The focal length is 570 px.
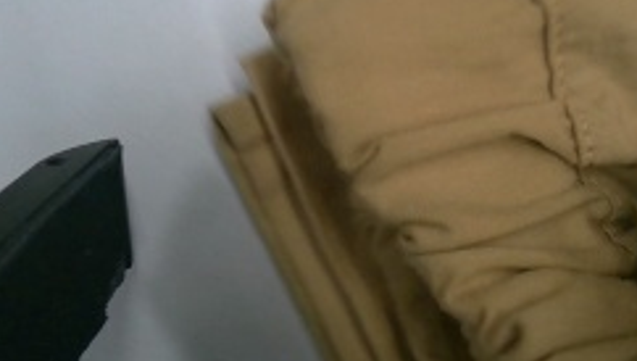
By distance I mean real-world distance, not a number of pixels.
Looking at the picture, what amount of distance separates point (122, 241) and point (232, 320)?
0.025 metres

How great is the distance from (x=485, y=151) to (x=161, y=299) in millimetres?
63

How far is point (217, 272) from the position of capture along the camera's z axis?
10.6 cm

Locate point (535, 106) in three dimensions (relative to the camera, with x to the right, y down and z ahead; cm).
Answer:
(3.2, -1.1, 8.2)

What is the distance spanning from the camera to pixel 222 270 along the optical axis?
10.6 cm

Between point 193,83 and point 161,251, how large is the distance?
3.3cm

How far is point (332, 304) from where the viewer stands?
0.101 m

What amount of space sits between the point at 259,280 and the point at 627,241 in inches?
2.41

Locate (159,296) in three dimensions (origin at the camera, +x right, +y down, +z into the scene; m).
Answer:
(-0.028, 0.021, 0.106)

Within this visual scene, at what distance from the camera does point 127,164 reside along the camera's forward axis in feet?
0.362

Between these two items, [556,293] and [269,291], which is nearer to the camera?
[556,293]

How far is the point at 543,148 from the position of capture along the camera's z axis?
80 millimetres

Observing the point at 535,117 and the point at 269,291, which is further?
the point at 269,291

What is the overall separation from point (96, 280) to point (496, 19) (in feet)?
0.230

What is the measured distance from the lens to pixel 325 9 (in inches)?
3.31

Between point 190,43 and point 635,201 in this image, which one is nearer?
point 635,201

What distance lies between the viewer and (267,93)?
0.105 m

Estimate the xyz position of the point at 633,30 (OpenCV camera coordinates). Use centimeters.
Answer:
(5.1, -2.4, 9.0)

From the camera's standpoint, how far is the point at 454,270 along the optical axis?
0.072 metres

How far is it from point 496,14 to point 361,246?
1.71 inches

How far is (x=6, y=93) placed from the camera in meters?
0.113
